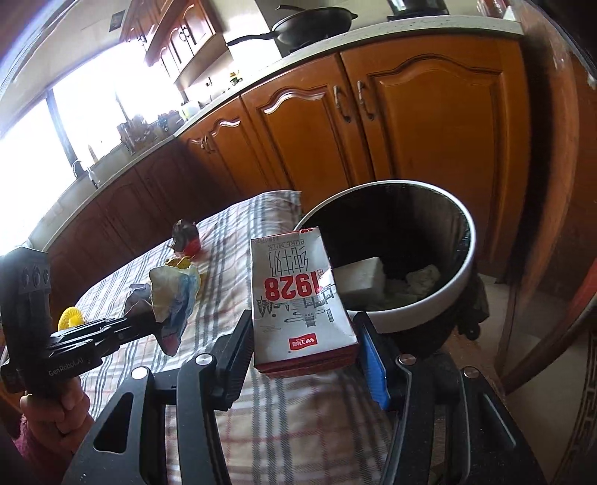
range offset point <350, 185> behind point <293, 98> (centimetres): 13
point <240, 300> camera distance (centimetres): 25
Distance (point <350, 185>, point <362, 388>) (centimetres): 67
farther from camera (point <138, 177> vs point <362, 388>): point <138, 177>
